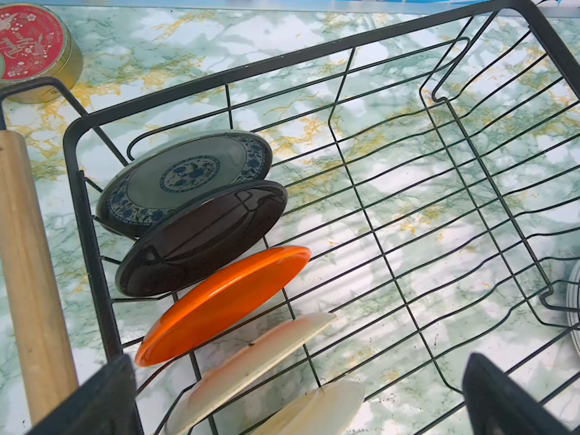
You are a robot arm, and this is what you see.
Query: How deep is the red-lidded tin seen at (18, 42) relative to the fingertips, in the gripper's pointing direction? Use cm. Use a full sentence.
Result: Only counting the approach direction, the red-lidded tin seen at (18, 42) is forward of the fingertip plane by 32.3 cm.
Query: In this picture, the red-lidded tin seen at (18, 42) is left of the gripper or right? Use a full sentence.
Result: The red-lidded tin seen at (18, 42) is positioned to the gripper's left.
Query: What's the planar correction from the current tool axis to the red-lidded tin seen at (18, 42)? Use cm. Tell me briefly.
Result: You'd move 29.3 cm to the left and 4.8 cm up.
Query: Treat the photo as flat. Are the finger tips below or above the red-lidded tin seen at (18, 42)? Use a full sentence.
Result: In the photo, the finger tips are below the red-lidded tin seen at (18, 42).
